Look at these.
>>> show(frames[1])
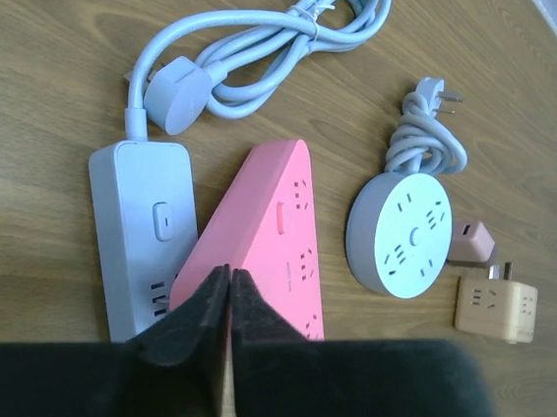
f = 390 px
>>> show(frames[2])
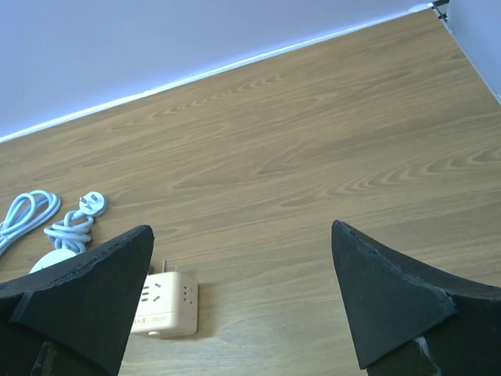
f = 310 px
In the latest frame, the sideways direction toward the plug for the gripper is left.
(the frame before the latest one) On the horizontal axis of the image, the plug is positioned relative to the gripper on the right.
